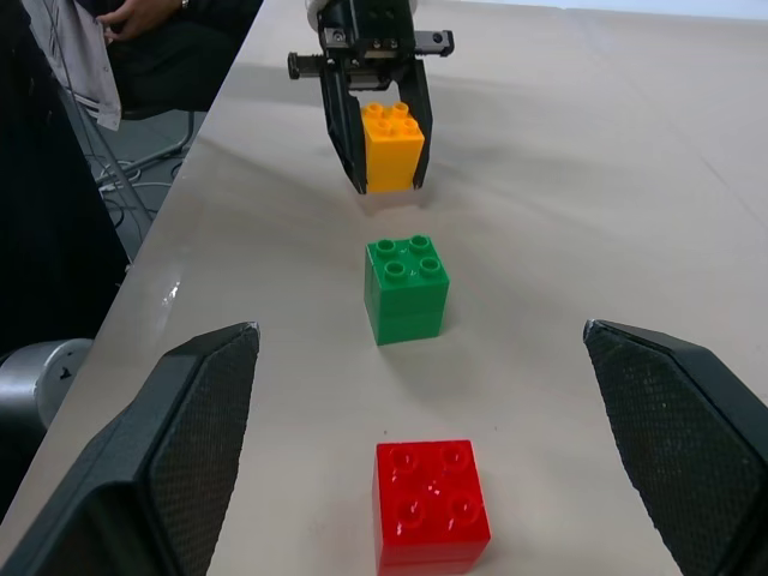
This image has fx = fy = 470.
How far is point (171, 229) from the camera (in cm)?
27.9
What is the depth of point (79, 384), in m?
0.219
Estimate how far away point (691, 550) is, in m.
0.069
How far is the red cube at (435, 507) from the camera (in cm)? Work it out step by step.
True span ≈ 3.3 cm
Edge pixels: (377, 508), (485, 507)
Span in pixels = √((485 − 377)² + (508 − 507)²) = 108 px
Distance from the camera = focal length × true span / span in pixels = 470 × 3.3 / 108 = 14.4 cm
